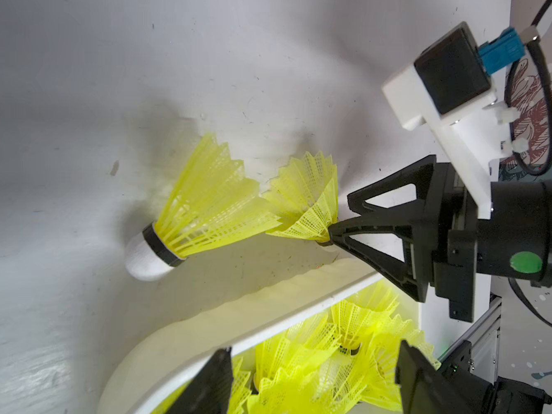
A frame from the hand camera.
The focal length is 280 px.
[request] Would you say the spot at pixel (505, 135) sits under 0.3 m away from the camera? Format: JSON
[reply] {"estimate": true}
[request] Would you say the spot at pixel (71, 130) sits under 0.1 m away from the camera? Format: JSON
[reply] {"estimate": false}
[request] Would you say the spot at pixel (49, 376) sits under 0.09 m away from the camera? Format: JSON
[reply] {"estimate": false}
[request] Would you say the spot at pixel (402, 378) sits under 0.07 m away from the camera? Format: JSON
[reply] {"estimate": false}
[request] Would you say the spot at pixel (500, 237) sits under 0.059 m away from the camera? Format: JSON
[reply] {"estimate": false}
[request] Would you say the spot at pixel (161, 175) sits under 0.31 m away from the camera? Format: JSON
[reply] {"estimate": true}
